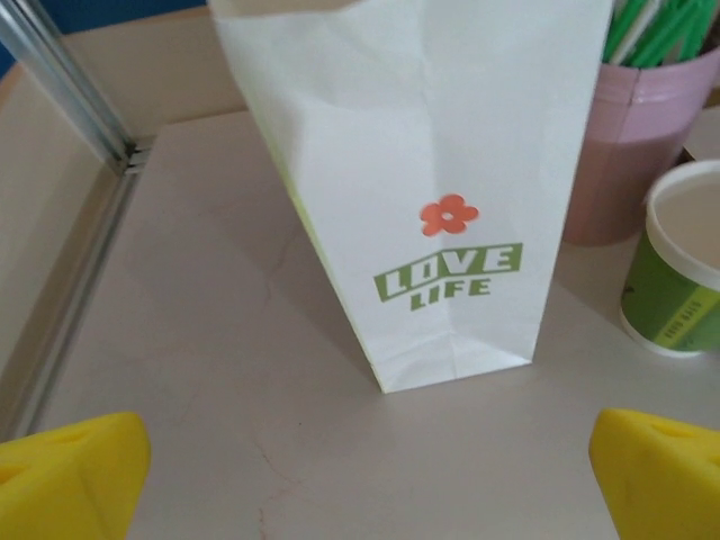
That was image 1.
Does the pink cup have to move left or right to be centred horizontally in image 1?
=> Left
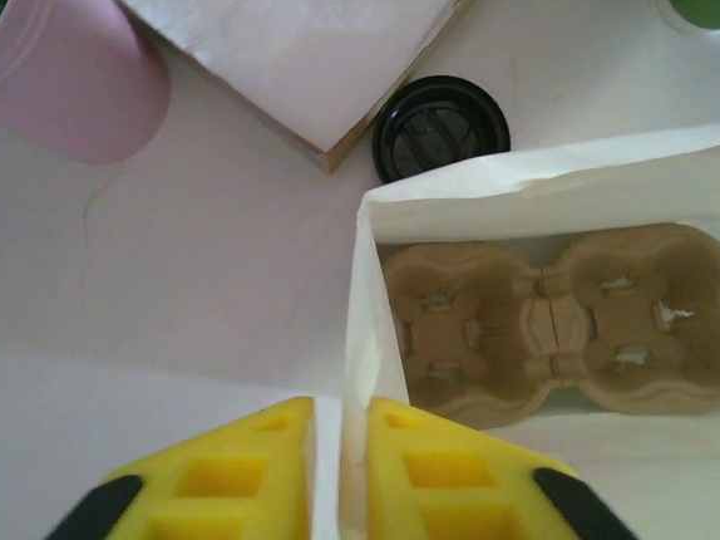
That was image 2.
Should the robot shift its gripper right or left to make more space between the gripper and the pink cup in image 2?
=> Right
